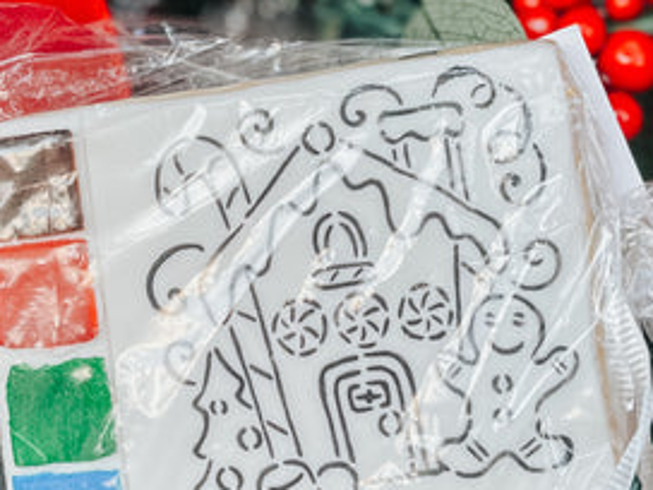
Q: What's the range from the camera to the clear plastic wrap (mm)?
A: approx. 294 mm
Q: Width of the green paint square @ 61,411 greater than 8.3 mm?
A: yes
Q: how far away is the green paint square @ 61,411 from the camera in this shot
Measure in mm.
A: approx. 292 mm
